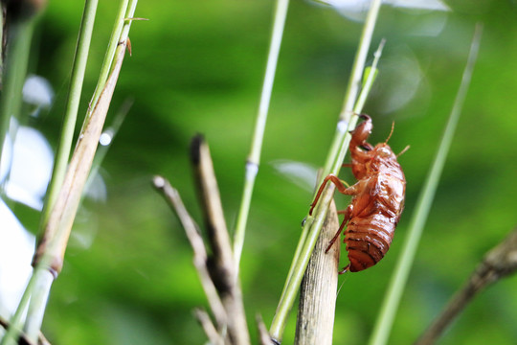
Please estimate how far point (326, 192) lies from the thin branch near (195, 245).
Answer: 84 millimetres.
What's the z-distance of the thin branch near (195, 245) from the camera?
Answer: 138 millimetres.
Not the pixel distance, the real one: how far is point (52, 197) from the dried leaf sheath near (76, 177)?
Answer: 8 millimetres.
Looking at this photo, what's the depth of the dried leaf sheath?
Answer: 174 millimetres.
